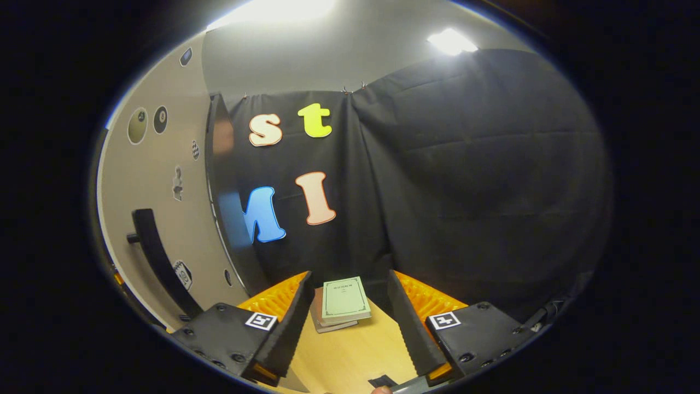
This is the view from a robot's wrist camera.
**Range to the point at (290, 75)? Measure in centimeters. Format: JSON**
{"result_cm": 94.1}

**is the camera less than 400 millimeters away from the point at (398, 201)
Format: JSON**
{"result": false}

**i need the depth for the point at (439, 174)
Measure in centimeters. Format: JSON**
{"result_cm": 71.3}

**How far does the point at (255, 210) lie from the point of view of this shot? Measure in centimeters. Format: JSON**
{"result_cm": 76.7}

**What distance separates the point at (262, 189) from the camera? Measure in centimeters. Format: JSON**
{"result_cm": 79.6}

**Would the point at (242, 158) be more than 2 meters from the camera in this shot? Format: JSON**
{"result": false}

